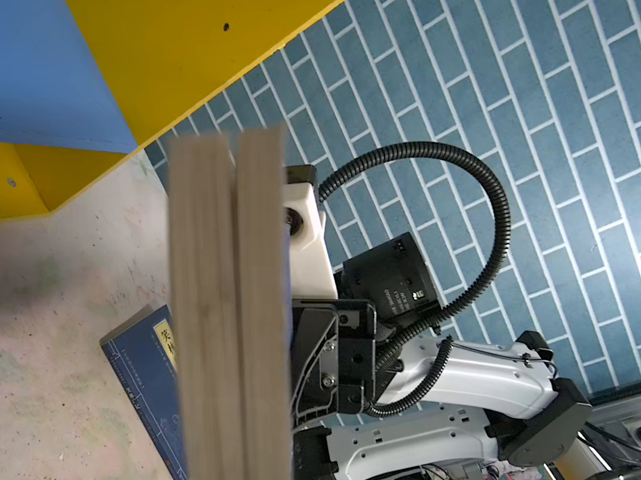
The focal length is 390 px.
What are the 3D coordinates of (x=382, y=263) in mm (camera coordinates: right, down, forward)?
(44, 19, 317)

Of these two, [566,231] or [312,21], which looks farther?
[566,231]

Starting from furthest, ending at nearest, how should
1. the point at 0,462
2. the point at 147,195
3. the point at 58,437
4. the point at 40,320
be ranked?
the point at 147,195 > the point at 40,320 > the point at 58,437 > the point at 0,462

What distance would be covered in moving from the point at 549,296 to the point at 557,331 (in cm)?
6.7

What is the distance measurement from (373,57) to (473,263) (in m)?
0.380

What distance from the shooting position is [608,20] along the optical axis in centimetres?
70.6

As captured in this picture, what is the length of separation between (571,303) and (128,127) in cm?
76.9

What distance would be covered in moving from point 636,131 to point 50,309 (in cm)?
85.0

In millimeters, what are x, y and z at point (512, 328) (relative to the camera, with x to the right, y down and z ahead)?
(342, 160, 801)

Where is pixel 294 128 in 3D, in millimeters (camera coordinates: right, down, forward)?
(-56, -186, 759)

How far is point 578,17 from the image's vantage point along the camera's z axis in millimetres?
708

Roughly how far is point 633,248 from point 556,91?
0.270 meters

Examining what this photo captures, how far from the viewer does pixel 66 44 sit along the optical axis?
337 millimetres

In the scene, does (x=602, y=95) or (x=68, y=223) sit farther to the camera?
(x=602, y=95)

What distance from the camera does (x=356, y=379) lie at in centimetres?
24.6

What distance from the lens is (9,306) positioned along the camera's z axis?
31.4 cm

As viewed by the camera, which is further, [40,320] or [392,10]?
[392,10]

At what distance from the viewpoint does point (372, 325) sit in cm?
25.6

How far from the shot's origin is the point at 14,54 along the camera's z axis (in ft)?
0.867

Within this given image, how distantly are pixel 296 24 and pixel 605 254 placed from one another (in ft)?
2.167

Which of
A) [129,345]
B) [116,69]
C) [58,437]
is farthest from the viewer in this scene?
[129,345]

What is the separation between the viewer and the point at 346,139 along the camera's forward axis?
2.486 feet

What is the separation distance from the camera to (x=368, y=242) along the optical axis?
78.8 cm
